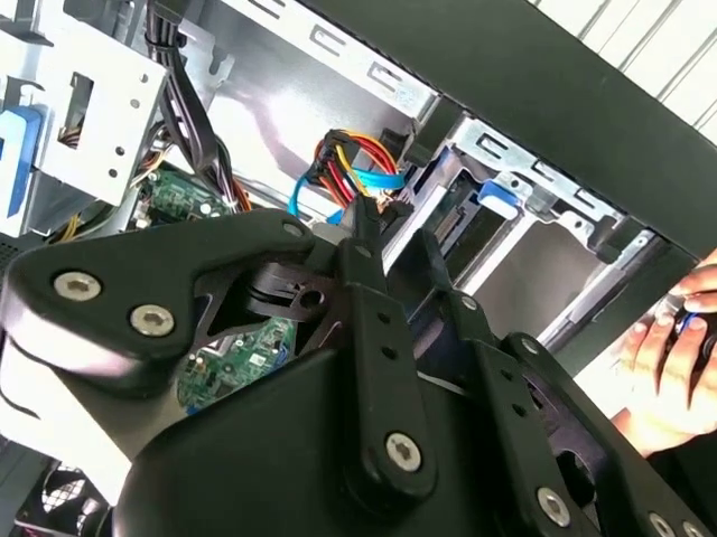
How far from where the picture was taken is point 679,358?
37.6 centimetres

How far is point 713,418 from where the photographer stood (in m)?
0.375

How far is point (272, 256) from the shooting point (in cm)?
10.0

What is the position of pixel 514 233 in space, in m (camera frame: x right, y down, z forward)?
(0.070, -0.015, 0.197)

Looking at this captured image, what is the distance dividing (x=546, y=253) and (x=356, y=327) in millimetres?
215

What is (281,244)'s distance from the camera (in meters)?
0.101

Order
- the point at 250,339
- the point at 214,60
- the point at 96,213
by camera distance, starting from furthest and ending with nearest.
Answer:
1. the point at 250,339
2. the point at 96,213
3. the point at 214,60

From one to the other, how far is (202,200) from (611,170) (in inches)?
10.69

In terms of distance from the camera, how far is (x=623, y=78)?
14.7 cm

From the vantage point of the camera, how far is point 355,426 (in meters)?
0.066

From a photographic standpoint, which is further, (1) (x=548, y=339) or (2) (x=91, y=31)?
(1) (x=548, y=339)

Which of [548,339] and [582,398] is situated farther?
[548,339]

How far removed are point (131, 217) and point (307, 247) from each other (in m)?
0.285

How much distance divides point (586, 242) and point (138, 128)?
19.0cm

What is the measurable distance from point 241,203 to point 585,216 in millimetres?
192

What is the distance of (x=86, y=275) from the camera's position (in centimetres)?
6.9

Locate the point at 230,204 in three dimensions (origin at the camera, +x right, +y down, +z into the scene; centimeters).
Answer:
(-7.8, -3.8, 27.2)

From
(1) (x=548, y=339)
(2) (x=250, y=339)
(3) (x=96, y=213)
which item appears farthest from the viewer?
(2) (x=250, y=339)

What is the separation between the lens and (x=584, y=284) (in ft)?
0.695

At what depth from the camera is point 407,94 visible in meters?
0.153

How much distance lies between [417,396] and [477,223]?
134 millimetres

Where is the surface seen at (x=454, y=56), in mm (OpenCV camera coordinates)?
(32, -68, 144)

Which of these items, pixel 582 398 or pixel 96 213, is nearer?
pixel 582 398
